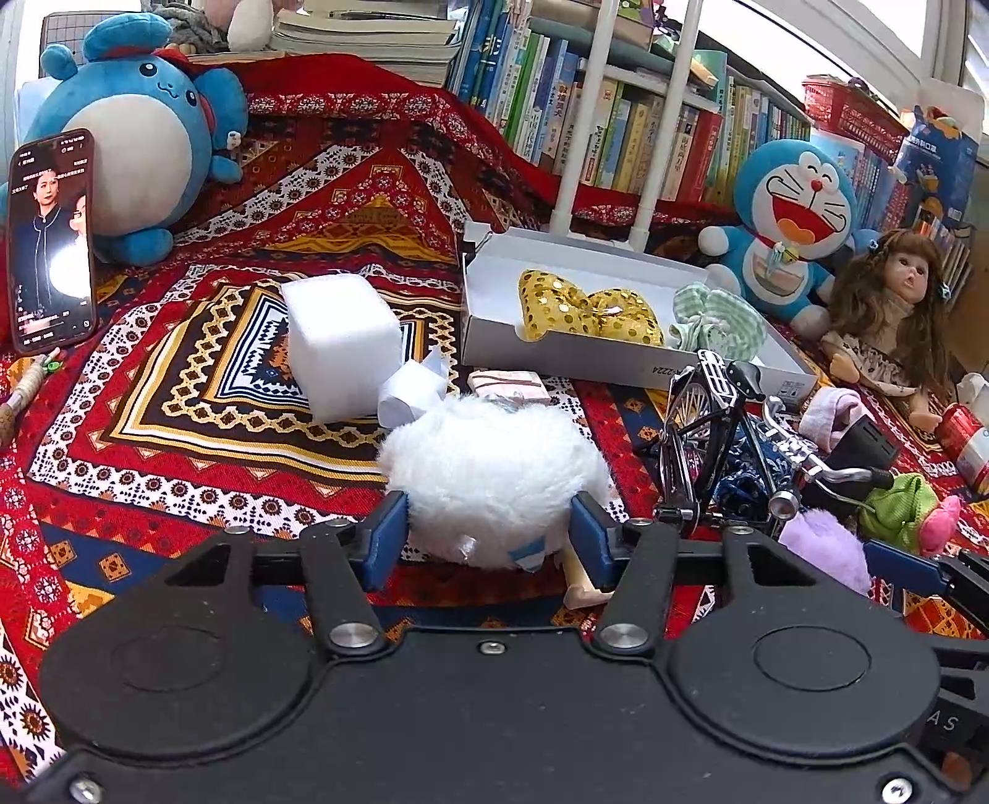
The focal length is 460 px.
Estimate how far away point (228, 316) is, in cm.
27.1
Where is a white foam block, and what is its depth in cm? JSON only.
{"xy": [339, 341], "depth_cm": 20.3}
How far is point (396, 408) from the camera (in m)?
0.204
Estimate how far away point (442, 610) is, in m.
0.161
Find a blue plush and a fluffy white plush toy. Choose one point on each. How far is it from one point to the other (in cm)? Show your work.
Blue plush: pixel (136, 137), depth: about 24.8 cm
Fluffy white plush toy: pixel (496, 470), depth: about 14.5 cm
Difference in the image plane: about 37.0 cm
Depth difference = 24.8 - 14.5 = 10.3 cm
Straight-line distance = sqrt(difference in the image plane^2 + depth difference^2) = sqrt(37.0^2 + 10.3^2) = 38.4 cm
